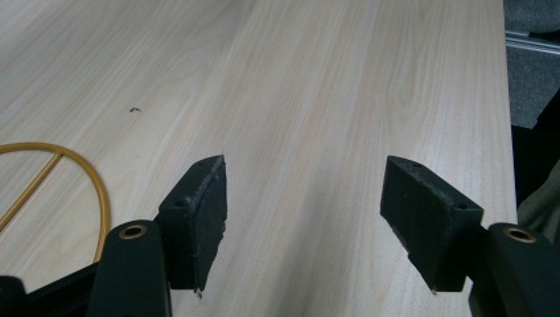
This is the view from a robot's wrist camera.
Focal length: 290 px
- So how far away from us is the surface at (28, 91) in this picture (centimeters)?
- About 23.5 cm.
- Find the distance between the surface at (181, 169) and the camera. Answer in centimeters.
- Maybe 19.5 cm.
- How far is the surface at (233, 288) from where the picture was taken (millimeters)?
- Around 159 mm.
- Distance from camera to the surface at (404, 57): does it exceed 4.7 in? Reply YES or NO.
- YES.
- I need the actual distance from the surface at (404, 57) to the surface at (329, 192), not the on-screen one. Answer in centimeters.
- 13.7 cm
